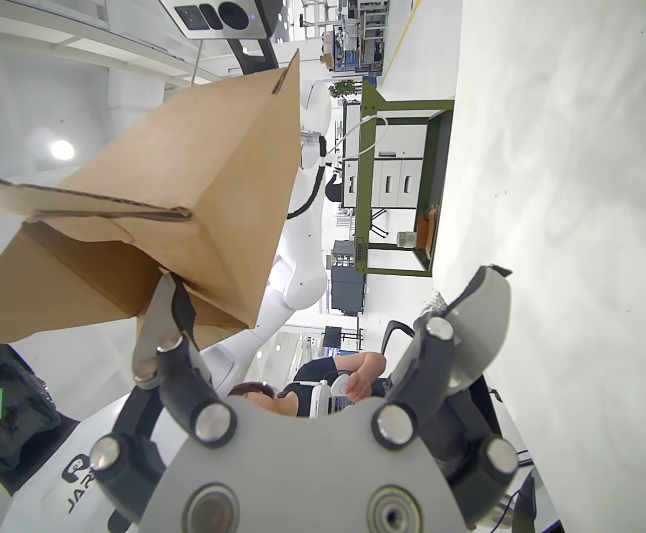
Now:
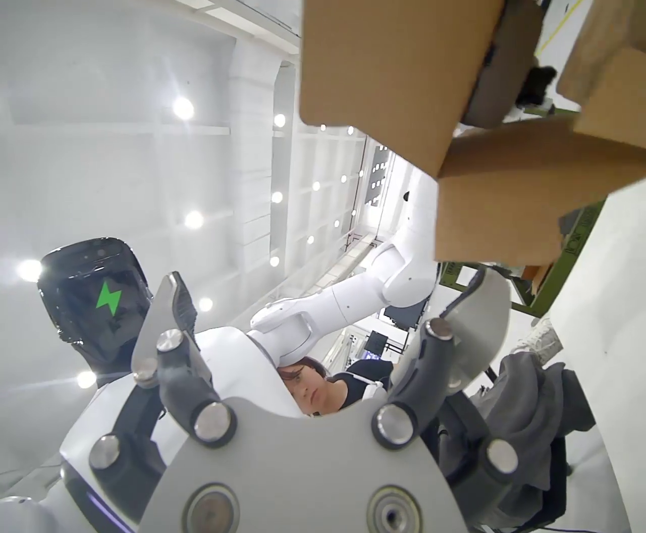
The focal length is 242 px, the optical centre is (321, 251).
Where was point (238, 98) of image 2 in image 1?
[124, 128]
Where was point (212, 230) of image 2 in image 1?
hidden
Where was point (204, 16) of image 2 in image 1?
[66, 49]
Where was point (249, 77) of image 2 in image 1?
[132, 105]
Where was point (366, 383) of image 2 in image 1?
[312, 386]
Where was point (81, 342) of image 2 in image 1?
out of view
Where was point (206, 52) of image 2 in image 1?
[76, 86]
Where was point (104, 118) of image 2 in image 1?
out of view
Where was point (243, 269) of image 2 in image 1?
hidden
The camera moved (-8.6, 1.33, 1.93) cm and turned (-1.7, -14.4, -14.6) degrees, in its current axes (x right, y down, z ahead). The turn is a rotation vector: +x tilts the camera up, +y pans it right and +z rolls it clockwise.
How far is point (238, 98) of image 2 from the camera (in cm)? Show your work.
In image 1: (124, 128)
Lens distortion: too large to triangulate
Depth by eye ≈ 335.8 cm
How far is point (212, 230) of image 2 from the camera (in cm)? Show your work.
In image 1: hidden, so can't triangulate
Depth by eye ≈ 378.0 cm
